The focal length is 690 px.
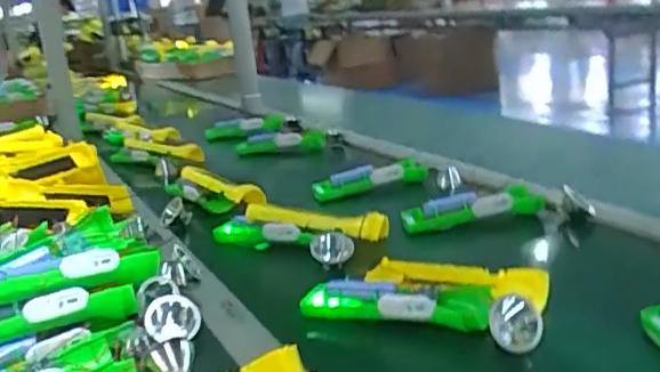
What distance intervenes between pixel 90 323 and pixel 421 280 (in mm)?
302

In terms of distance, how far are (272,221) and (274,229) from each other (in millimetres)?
11

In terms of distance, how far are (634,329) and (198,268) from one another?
44.2cm

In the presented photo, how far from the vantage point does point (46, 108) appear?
2.083 meters

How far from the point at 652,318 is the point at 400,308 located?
0.202m

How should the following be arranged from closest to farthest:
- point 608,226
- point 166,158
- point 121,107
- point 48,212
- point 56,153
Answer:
point 608,226 < point 48,212 < point 56,153 < point 166,158 < point 121,107

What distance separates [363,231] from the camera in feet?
2.561

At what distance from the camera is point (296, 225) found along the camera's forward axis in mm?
820

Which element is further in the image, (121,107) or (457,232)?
(121,107)

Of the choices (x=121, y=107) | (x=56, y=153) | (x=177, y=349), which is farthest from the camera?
(x=121, y=107)

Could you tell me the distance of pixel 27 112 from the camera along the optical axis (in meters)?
2.061

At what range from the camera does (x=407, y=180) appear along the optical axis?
1055 millimetres

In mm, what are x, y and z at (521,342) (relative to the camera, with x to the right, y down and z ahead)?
(154, 126, 556)

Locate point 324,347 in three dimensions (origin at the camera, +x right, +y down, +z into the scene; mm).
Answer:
(-6, 190, 814)

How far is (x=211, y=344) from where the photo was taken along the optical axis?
2.045ft

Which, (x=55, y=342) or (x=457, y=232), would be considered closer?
(x=55, y=342)

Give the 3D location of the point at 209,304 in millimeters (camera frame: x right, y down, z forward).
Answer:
(-121, 119, 698)

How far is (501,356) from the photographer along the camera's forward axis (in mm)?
591

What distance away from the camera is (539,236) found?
0.838 m

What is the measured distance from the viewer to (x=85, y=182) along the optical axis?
1047 millimetres

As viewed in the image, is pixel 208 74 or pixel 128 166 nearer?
pixel 128 166

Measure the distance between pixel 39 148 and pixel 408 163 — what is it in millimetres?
570

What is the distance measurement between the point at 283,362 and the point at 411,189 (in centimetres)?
54.8
